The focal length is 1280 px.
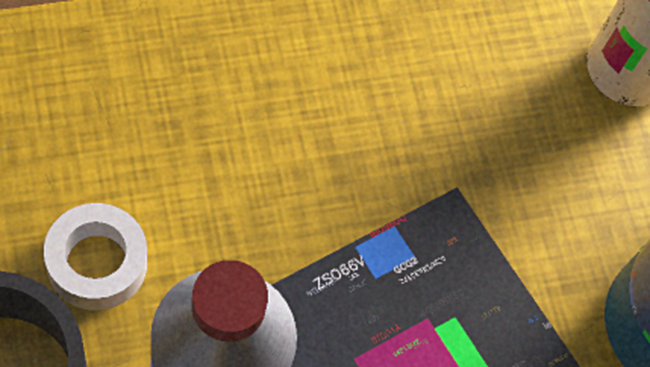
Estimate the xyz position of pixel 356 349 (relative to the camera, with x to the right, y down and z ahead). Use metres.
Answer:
(0.016, 0.086, 0.659)

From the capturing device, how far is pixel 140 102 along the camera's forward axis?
28.36 inches

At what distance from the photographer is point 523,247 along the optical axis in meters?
0.711

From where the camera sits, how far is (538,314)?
680mm

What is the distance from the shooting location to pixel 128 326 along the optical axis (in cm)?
66.4

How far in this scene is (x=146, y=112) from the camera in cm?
71.8

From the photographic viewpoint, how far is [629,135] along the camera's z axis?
2.459 ft

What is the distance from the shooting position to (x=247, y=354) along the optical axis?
519mm

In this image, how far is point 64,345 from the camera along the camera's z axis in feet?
2.091

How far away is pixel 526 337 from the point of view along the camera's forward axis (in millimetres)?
674
